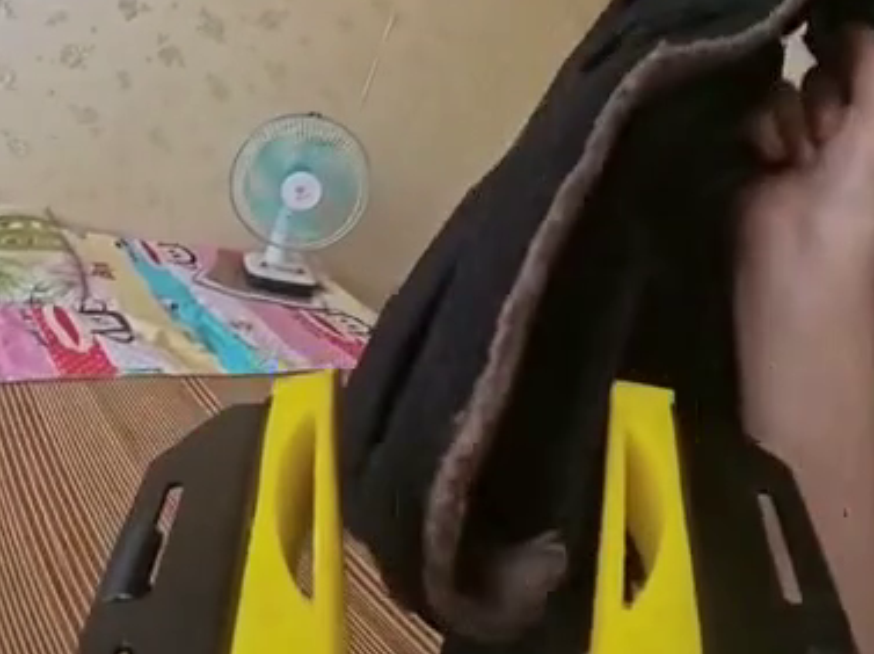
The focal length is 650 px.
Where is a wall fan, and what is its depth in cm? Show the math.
Location: (300, 179)
Endpoints: (235, 205), (365, 205)
Span in the image = 365 − 235 = 130 px
Physical span ≈ 38.1 cm
Distance = focal length × physical span ÷ span in the image = 650 × 38.1 ÷ 130 = 190.5 cm
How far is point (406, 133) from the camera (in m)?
2.33
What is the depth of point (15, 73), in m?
1.36
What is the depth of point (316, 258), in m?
2.29
